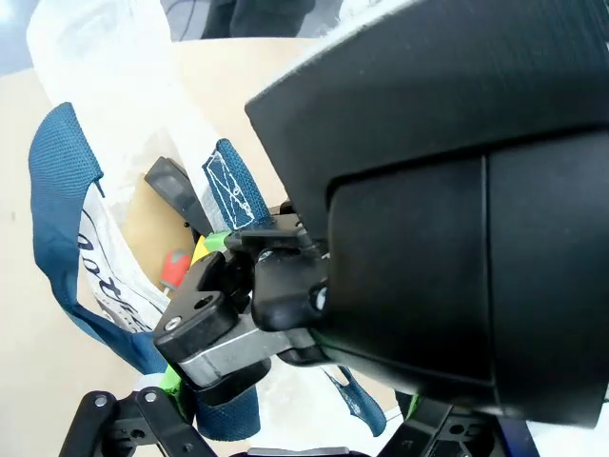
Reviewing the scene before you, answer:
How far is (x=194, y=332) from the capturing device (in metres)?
0.084

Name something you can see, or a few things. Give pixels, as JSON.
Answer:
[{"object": "black handle", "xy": [173, 183]}]

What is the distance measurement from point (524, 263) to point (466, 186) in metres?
0.014

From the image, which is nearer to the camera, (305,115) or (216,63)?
(305,115)

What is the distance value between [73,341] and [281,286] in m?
0.379

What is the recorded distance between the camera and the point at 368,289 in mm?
60

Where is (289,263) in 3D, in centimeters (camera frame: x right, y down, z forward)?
(-0.2, 0.7, 9.3)

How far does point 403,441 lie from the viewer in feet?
0.263

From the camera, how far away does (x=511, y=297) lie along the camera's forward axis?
4.1 cm

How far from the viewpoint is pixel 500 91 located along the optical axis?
39 millimetres

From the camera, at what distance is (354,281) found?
0.204 feet

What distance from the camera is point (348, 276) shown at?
0.207 ft

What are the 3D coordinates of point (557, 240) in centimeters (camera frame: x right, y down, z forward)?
(3.4, 0.1, 3.6)

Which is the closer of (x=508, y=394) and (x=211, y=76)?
(x=508, y=394)

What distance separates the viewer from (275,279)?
0.089 metres

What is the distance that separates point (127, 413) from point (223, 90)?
41.3 cm

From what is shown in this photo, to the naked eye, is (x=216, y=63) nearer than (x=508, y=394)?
No

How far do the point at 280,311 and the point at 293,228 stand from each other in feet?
0.109
